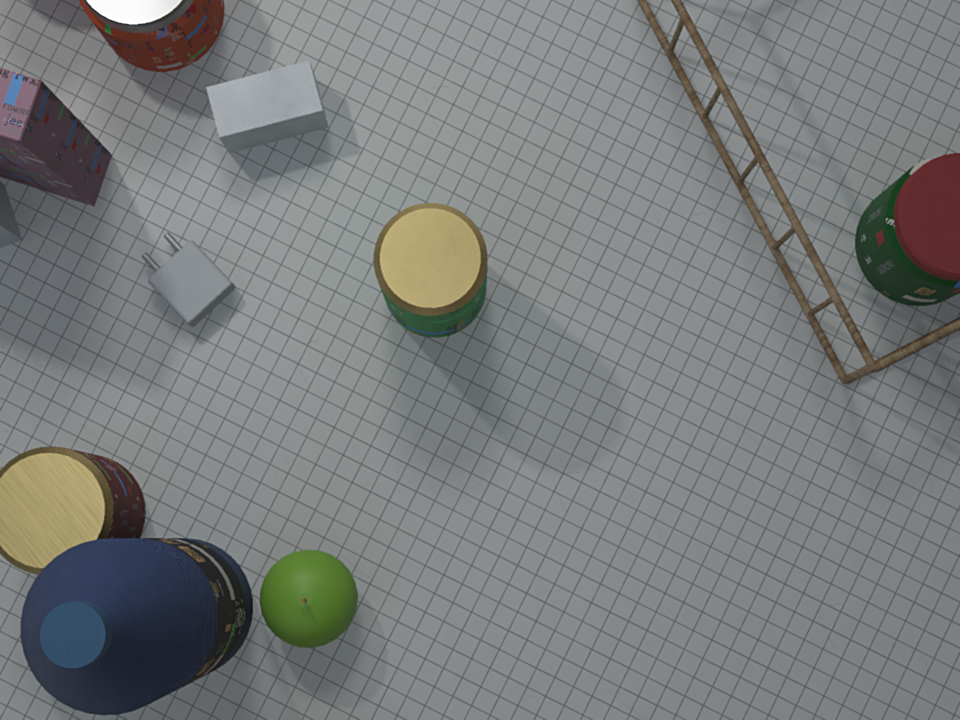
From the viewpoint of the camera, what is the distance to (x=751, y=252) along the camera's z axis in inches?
45.11

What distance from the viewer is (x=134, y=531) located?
3.597 ft

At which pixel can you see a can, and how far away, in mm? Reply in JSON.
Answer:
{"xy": [432, 269], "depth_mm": 1021}

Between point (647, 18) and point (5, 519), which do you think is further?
point (647, 18)

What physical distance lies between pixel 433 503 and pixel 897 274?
1.054 ft

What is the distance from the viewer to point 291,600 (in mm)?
1068

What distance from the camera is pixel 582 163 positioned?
3.777ft

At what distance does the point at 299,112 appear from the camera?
1107mm

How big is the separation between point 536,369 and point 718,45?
0.800 feet

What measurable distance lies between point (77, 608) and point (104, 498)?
0.211 m

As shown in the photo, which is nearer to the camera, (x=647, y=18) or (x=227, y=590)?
(x=227, y=590)

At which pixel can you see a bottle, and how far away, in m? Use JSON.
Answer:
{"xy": [133, 620], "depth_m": 0.849}

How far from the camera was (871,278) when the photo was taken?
1127 mm

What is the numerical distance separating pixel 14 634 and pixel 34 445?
120 mm

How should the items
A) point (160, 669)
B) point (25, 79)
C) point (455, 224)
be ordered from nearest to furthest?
1. point (160, 669)
2. point (25, 79)
3. point (455, 224)

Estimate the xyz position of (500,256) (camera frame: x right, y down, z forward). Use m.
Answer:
(0.013, -0.067, 1.145)

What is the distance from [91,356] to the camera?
1138 millimetres

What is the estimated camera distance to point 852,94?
1156 millimetres

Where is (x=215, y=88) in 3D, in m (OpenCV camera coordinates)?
(-0.165, -0.169, 1.108)
